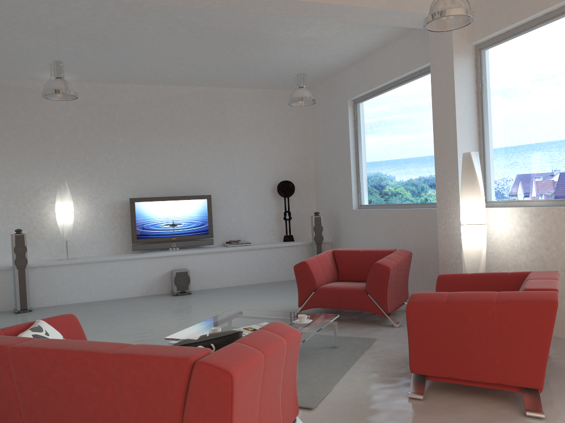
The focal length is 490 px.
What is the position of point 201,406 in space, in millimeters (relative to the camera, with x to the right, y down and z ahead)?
(-335, 808, 2028)

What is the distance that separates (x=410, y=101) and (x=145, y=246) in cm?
474

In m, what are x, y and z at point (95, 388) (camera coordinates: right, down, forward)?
(-0.84, 0.80, 2.20)

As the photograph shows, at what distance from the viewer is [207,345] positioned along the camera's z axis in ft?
7.88

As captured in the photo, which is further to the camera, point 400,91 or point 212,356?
point 400,91

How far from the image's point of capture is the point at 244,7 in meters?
4.80

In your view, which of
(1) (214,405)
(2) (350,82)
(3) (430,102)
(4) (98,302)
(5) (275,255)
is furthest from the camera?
(5) (275,255)

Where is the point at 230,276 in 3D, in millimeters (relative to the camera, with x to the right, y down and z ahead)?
(-880, 1103, 8255)

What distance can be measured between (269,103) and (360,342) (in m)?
5.66

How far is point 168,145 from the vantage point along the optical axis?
334 inches

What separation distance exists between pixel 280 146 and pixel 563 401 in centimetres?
681

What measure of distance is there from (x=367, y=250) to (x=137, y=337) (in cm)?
284

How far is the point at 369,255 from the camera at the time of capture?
5.94 m

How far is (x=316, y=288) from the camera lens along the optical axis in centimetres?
559

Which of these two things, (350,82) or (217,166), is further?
(217,166)

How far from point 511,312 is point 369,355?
5.00 ft

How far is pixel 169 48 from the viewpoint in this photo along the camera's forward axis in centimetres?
653

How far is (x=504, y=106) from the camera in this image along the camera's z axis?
5117mm

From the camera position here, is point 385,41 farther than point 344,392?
Yes

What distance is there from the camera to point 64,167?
7.91m

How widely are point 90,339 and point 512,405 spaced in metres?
4.12

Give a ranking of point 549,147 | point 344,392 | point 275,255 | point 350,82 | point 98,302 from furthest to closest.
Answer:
point 275,255 → point 350,82 → point 98,302 → point 549,147 → point 344,392

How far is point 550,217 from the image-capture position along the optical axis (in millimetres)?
4511
